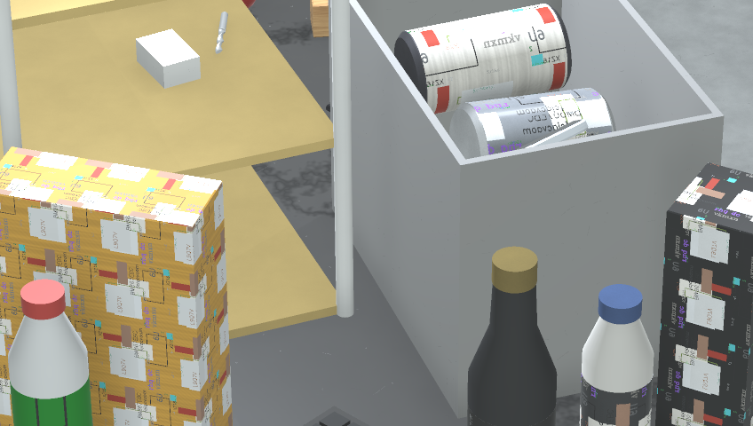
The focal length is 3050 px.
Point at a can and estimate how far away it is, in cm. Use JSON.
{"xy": [487, 57], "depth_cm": 227.9}
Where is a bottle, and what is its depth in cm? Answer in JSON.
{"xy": [512, 351], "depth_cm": 202.3}
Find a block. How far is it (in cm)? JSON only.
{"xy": [168, 59], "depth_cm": 233.0}
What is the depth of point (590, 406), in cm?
212.7
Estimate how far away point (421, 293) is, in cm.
227.5
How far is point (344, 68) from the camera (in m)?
2.232
